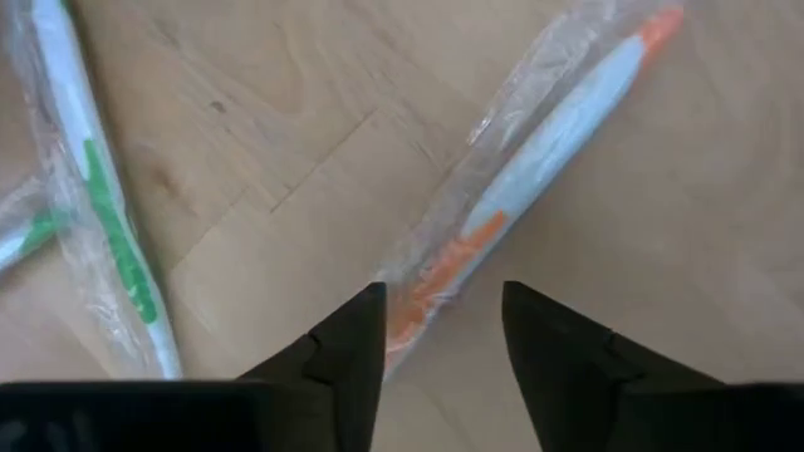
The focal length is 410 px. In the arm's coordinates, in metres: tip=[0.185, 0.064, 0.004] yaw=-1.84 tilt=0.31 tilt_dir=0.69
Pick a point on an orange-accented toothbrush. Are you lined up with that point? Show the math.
Orange-accented toothbrush: pixel (529, 163)
Where the gripper would land: (449, 284)
Offset right in the picture ≈ 0.021 m
Offset up in the picture ≈ 0.036 m
Picture right, in the arm's axes = (cos(yaw), sin(yaw)) = (cos(-1.84), sin(-1.84)) = (-0.266, -0.964)
Picture up, in the arm's axes = (-sin(yaw), cos(yaw)) = (0.964, -0.266)
Move = offset right × picture right + offset up × picture up = 0.021 × (-0.266, -0.964) + 0.036 × (0.964, -0.266) = (0.029, -0.030) m
Goal = tip + move = (0.185, 0.064) + (0.029, -0.030) = (0.214, 0.034) m
Length of the move = √(0.029² + (-0.030)²) = 0.042 m
Lined up (within 0.02 m)? 0.042 ≥ 0.02, so no
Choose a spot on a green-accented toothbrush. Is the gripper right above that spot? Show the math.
Green-accented toothbrush: pixel (106, 214)
Where the gripper would land: (449, 284)
Offset right in the picture ≈ -0.117 m
Offset up in the picture ≈ 0.018 m
Picture right, in the arm's axes = (cos(yaw), sin(yaw)) = (cos(-1.84), sin(-1.84)) = (-0.266, -0.964)
Picture up, in the arm's axes = (-sin(yaw), cos(yaw)) = (0.964, -0.266)
Move = offset right × picture right + offset up × picture up = -0.117 × (-0.266, -0.964) + 0.018 × (0.964, -0.266) = (0.048, 0.108) m
Goal = tip + move = (0.185, 0.064) + (0.048, 0.108) = (0.233, 0.172) m
Length of the move = √(0.048² + 0.108²) = 0.118 m
Lined up (within 0.02 m)? 0.118 ≥ 0.02, so no
